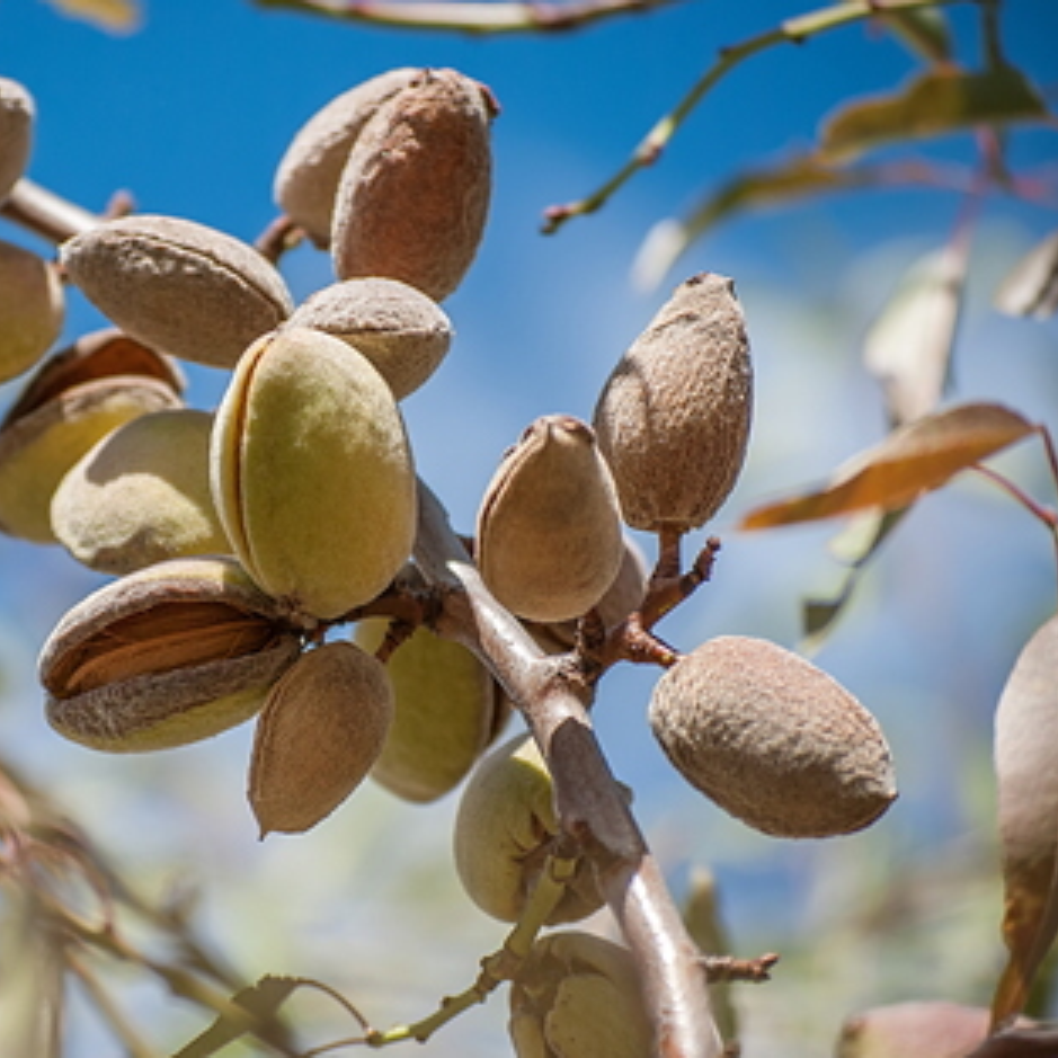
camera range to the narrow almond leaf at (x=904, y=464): 12.8 inches
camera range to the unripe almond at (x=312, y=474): 10.4 inches
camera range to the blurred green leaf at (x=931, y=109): 15.8 inches
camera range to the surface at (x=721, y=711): 10.1 inches
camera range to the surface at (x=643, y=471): 10.8 inches
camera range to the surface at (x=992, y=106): 15.6 inches
